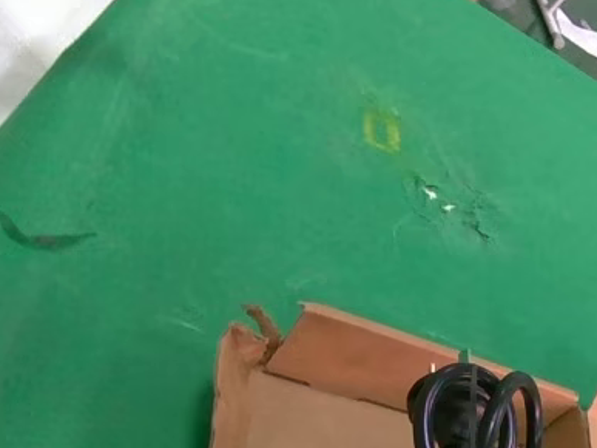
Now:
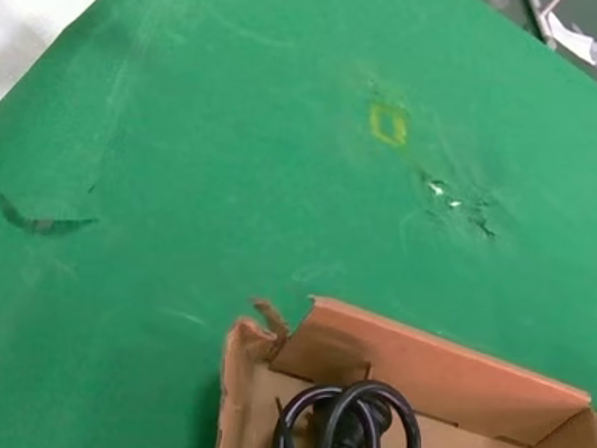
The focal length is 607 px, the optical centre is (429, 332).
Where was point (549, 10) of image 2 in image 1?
[557, 6]
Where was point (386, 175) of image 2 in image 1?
[379, 181]
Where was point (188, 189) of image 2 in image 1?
[184, 201]
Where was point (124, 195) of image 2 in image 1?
[121, 209]
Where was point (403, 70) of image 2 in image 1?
[397, 77]
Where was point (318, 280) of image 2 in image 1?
[310, 286]
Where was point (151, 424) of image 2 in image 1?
[148, 427]
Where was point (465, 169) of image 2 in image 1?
[459, 172]
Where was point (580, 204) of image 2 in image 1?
[577, 204]
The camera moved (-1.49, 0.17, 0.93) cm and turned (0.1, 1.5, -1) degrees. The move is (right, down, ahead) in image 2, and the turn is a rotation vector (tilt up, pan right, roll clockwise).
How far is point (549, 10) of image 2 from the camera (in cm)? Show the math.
Match in image 1: (557, 6)
Lens distortion: small
With the camera's turn undone = (557, 6) rotated by (-0.1, -1.5, 1) degrees = (546, 11)
Disparity in x = 546 - 549 = -3 px, too small to triangulate
Depth ~ 330.5 cm
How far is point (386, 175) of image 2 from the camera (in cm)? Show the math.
Match in image 1: (379, 181)
Lens distortion: small
With the camera's turn undone = (379, 181) rotated by (-0.1, -1.5, 1) degrees = (366, 181)
Disparity in x = 366 - 386 = -20 px
Pixels from centre = 366 - 429 = -63 px
Depth = (focal length * move right - pixels from centre * move ahead) / disparity = (607 * (-1.49) - (-63) * 0.93) / (-20) = (-904.43 - (-58.59)) / (-20) = -845.84 / (-20) = 42.3 cm
